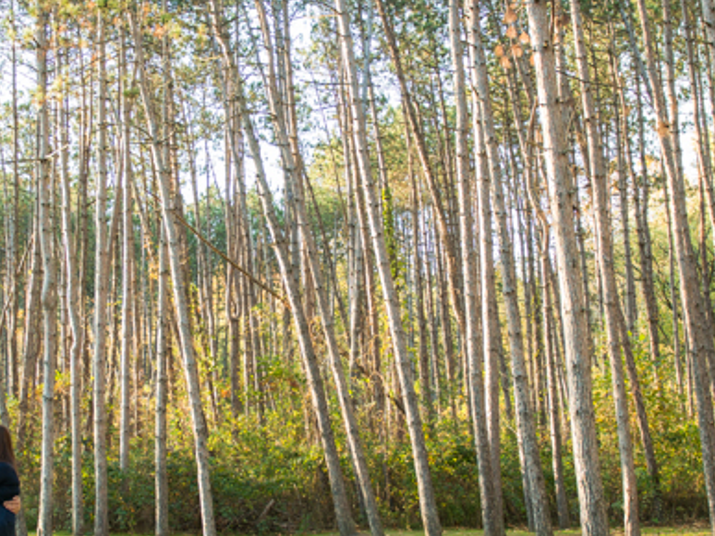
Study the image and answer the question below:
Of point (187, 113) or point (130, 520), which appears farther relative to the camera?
point (187, 113)

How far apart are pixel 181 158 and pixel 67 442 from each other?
713 centimetres

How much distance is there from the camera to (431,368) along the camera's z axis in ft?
73.7

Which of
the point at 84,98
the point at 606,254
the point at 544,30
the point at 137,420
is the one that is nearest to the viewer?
the point at 544,30

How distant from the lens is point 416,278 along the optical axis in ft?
81.1

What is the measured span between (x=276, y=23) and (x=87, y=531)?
9266 mm

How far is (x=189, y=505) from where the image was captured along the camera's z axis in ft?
59.3

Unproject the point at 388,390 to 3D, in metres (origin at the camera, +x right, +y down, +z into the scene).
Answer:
(0.50, 2.07, 17.94)

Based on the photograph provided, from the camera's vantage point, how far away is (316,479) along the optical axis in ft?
58.7

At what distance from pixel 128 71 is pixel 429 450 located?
26.4 ft

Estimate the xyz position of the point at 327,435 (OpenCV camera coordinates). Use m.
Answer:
(-0.43, 2.32, 14.72)

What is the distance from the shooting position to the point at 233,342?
2224 cm

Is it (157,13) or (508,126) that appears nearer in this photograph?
(157,13)

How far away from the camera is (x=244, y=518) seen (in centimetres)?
1770

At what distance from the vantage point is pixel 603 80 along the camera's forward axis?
21.9 meters

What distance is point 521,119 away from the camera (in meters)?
16.6

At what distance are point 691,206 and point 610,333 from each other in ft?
62.7

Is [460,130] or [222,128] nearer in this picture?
[460,130]

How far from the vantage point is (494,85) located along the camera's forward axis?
74.5 ft

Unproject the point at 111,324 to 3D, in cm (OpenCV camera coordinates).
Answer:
(-557, 127, 2368)

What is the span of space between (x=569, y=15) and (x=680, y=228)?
331 centimetres

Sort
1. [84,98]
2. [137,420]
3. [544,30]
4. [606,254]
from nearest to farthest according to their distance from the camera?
[544,30]
[606,254]
[84,98]
[137,420]

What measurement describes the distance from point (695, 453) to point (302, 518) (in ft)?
21.7
